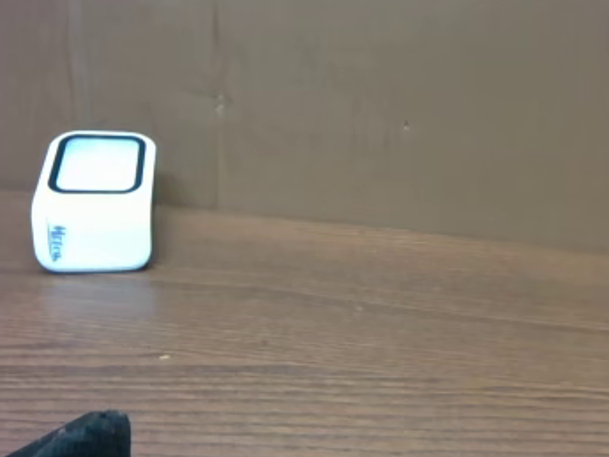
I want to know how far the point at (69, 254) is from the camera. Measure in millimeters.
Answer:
517 mm
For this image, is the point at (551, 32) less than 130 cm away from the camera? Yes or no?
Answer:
yes
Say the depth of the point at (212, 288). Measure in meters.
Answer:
0.51 m
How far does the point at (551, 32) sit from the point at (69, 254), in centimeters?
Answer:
50 cm
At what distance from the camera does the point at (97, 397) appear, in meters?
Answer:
0.38 m
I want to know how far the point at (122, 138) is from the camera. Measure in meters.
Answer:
0.58 m
